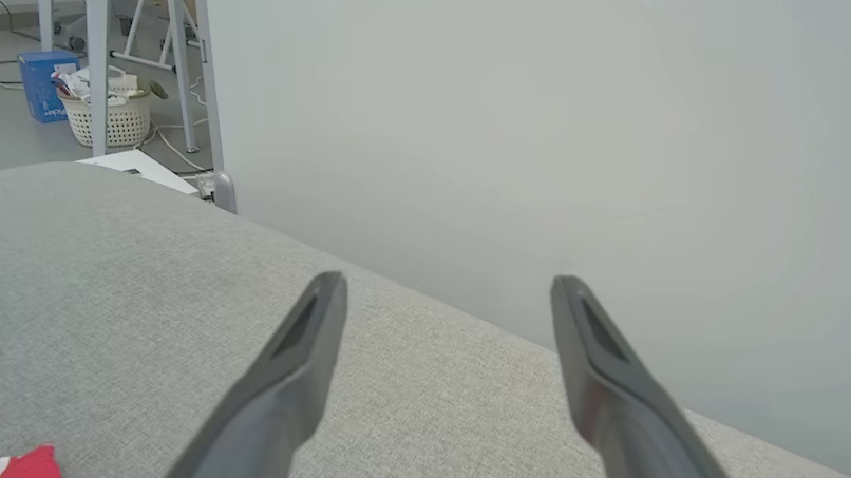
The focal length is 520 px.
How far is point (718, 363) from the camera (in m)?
0.529
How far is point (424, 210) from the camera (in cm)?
67.4
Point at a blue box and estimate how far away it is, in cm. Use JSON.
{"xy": [44, 61], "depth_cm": 165.6}
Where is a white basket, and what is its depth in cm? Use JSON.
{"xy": [129, 117], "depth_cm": 152.6}
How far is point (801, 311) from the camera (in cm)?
46.9
